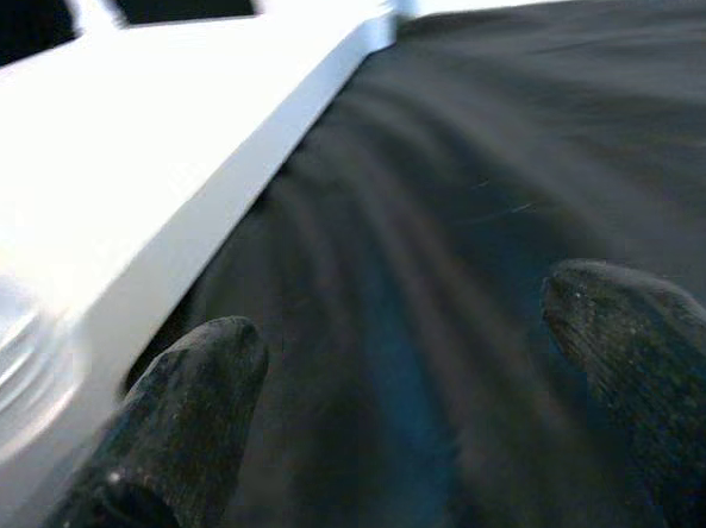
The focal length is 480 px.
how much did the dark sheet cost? Can't tell from a photo.
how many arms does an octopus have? An octopus has eight arms.
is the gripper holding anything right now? No, there's nothing between the fingers.
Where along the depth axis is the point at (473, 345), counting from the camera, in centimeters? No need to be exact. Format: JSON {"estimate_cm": 15}
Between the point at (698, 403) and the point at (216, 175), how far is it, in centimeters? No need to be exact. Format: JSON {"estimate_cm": 19}
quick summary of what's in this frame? Two dark, worn gripper fingers are over a wrinkled black cloth-like surface, with a bright white flat-edged structure and part of a clear, ridged object on the left.
